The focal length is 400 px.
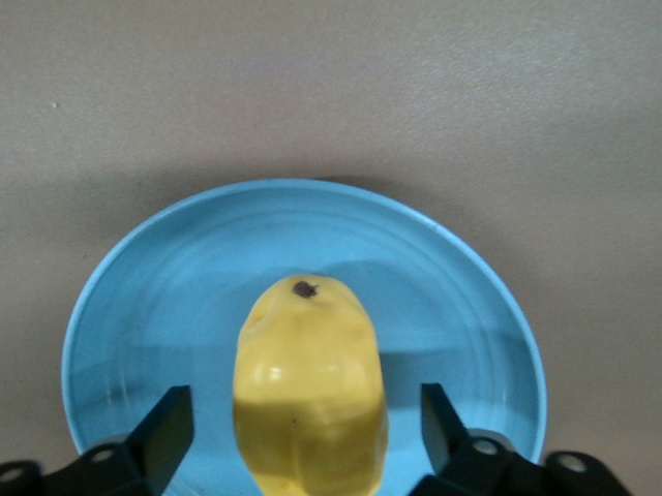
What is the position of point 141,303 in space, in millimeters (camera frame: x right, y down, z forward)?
(-81, 23, 169)

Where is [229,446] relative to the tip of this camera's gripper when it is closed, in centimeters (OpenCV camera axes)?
(-3.9, 3.4, 2.5)

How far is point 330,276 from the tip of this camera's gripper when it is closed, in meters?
0.050

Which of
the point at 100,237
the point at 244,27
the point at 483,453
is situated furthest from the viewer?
the point at 100,237

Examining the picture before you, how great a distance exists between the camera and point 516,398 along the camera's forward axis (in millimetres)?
157

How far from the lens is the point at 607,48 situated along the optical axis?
0.143 meters

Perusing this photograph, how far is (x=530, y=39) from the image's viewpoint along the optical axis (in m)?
0.144

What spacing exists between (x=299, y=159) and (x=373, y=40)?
52 millimetres

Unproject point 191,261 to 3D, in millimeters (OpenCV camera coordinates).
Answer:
(-58, 5, 165)

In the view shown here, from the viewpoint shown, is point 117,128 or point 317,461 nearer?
point 317,461

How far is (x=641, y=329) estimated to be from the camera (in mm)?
168

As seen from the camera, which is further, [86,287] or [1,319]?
[1,319]

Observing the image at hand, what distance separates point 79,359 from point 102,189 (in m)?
0.073

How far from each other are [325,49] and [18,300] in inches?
7.09

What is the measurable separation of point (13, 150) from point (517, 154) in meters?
0.208

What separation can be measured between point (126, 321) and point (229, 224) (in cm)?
6.3

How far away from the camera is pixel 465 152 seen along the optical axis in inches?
6.13

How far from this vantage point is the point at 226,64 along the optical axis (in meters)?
0.154

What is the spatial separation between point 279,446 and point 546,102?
15.2 cm

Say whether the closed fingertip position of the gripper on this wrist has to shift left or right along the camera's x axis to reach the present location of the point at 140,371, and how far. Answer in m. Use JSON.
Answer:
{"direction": "left", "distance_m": 0.076}

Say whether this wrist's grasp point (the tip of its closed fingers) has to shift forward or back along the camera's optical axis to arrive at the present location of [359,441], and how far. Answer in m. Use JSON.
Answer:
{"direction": "back", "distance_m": 0.045}

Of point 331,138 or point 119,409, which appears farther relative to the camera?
point 119,409

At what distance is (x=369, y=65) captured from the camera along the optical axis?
151 mm

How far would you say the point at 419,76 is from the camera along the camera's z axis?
15.0 cm

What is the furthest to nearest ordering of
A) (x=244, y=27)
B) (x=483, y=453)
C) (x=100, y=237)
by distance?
(x=100, y=237) → (x=244, y=27) → (x=483, y=453)

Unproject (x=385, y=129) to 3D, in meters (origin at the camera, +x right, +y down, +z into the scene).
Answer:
(0.020, -0.047, 0.156)

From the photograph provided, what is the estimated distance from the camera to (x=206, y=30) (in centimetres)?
15.2
